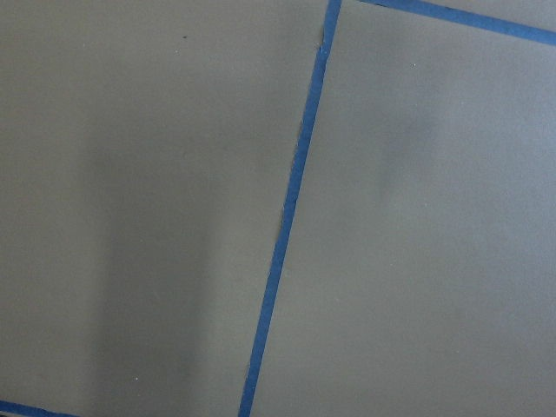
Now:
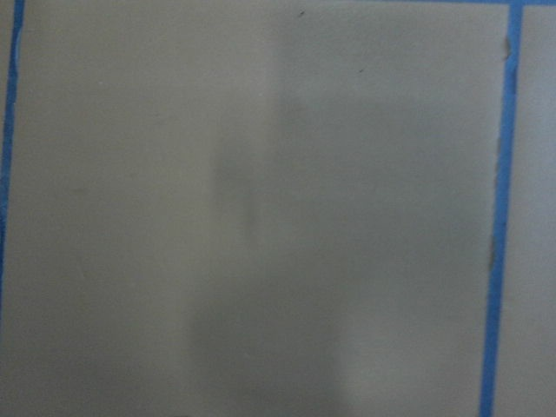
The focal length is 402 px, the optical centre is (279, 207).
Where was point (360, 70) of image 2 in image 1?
[185, 37]
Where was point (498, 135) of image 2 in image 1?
[301, 120]
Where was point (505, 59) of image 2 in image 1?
[317, 49]
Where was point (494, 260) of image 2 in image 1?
[284, 231]
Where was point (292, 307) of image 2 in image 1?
[99, 255]
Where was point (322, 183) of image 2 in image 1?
[138, 142]
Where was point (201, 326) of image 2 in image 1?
[10, 263]
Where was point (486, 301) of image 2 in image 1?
[272, 267]
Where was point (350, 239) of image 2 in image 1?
[159, 197]
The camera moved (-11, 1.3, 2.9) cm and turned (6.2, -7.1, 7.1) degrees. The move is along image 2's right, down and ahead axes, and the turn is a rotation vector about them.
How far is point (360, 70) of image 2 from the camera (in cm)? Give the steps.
In image 1: (185, 37)
Lens distortion: small
Without the rotation = (185, 37) rotated by (-6.2, 7.1, -7.1) degrees = (222, 98)
Parallax in x = 222 − 360 = -138 px
Pixels from centre = 222 − 279 = -57 px
Depth = (focal length × move right − pixels from centre × move ahead) ÷ parallax = (402 × (-11) − (-57) × 2.9) ÷ (-138) = (-4422 − (-165.3)) ÷ (-138) = -4256.7 ÷ (-138) = 30.8 cm
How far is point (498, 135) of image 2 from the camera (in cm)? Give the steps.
In image 1: (301, 120)
Lens distortion: small
Without the rotation = (301, 120) rotated by (-6.2, 7.1, -7.1) degrees = (342, 159)
Parallax in x = 342 − 498 = -156 px
Pixels from centre = 342 − 279 = 63 px
Depth = (focal length × move right − pixels from centre × move ahead) ÷ parallax = (402 × (-11) − 63 × 2.9) ÷ (-156) = (-4422 − 182.7) ÷ (-156) = -4604.7 ÷ (-156) = 29.5 cm
